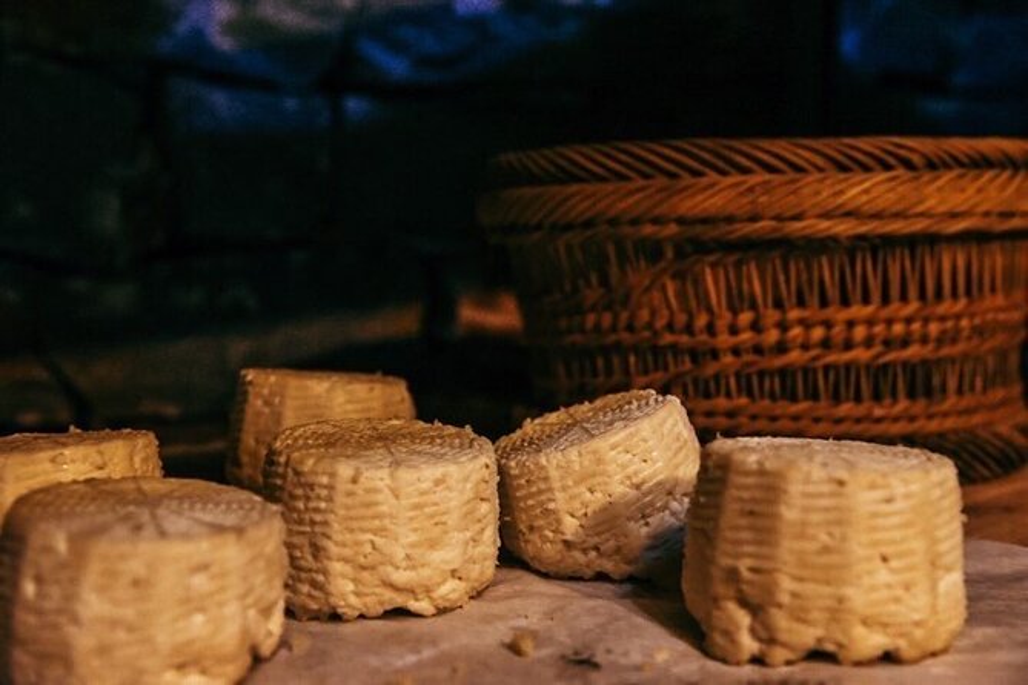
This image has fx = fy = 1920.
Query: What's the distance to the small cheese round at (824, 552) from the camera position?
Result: 71.7 cm
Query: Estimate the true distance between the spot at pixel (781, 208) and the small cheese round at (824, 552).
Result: 26.4 cm
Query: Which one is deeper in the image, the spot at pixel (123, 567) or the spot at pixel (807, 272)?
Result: The spot at pixel (807, 272)
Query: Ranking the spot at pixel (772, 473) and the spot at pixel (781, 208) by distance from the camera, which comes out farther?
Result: The spot at pixel (781, 208)
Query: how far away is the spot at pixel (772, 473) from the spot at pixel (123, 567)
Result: 24.2 cm
